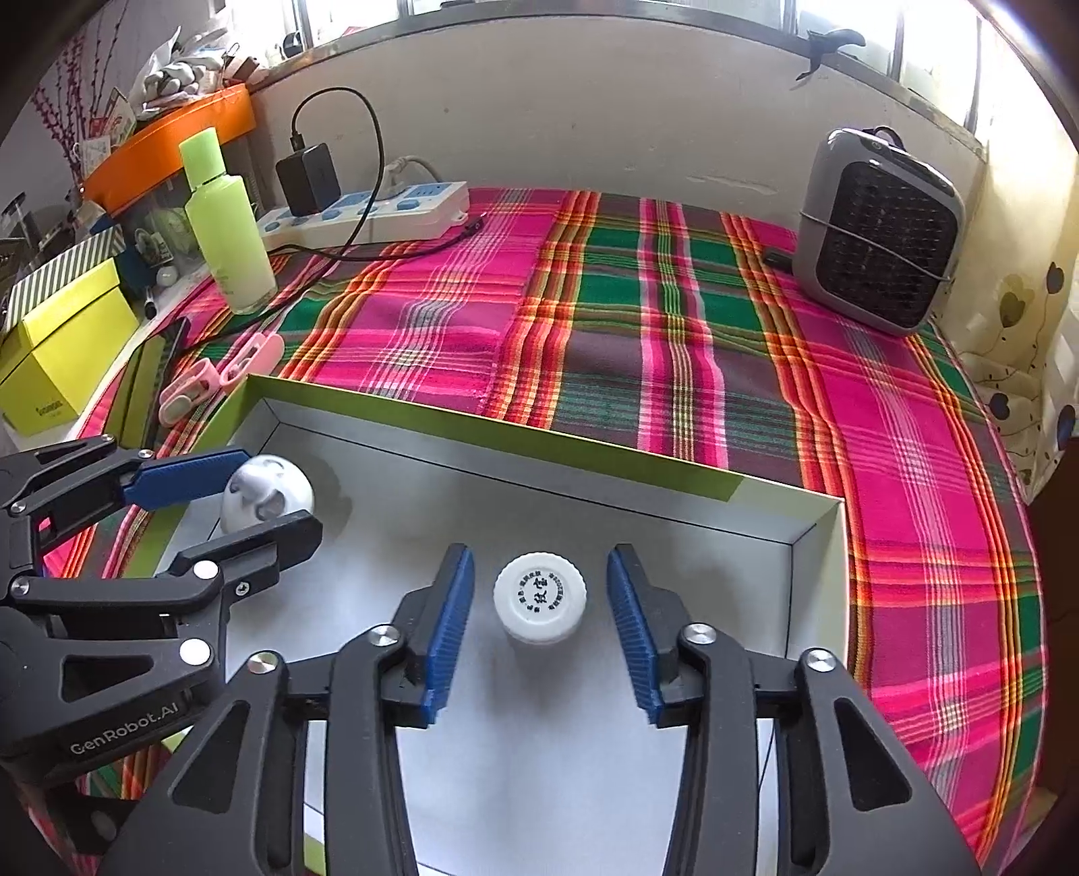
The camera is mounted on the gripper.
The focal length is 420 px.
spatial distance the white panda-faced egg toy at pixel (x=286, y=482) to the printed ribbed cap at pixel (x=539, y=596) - 95 mm.
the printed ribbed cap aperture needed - 26 mm.
